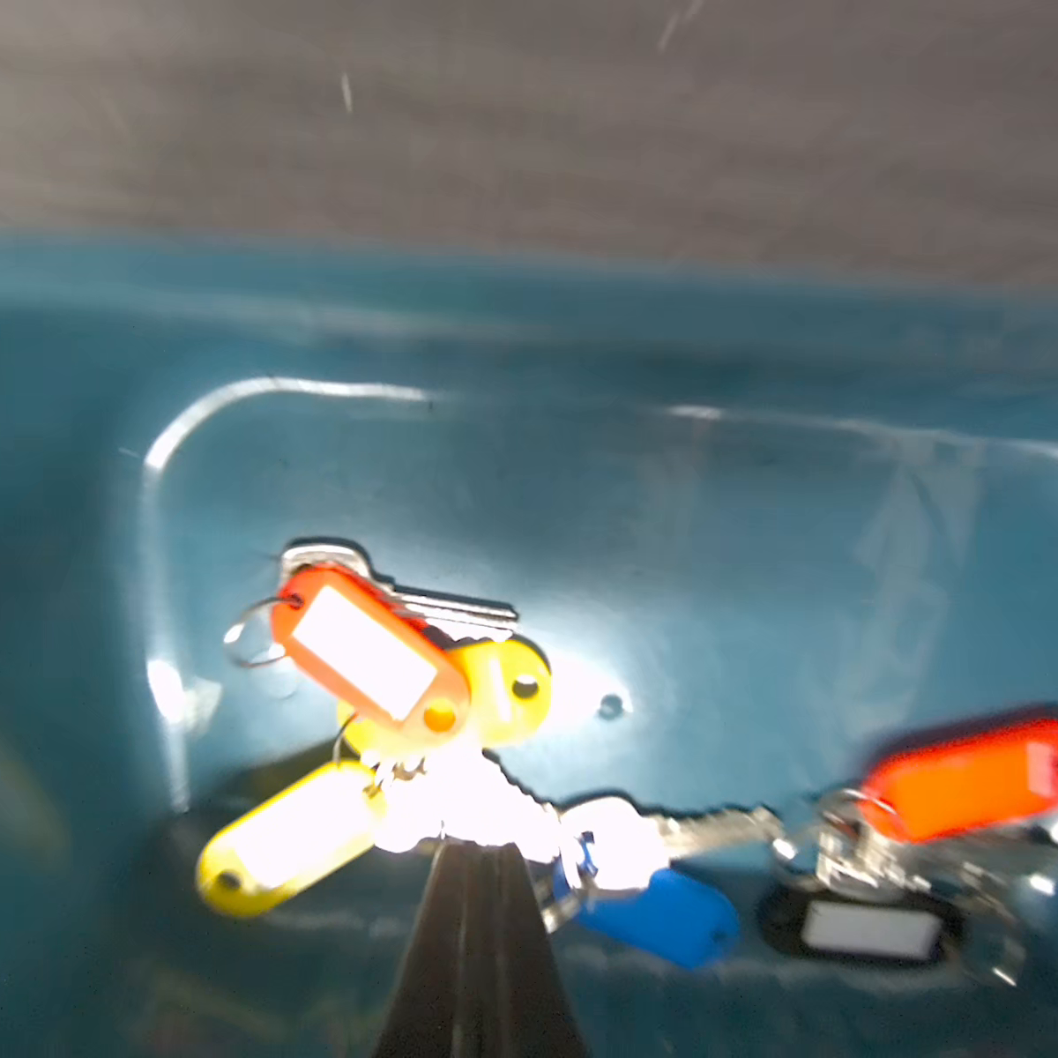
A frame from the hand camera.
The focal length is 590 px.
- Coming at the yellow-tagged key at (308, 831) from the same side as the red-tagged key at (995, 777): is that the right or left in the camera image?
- right
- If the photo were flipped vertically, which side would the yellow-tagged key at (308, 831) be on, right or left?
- left
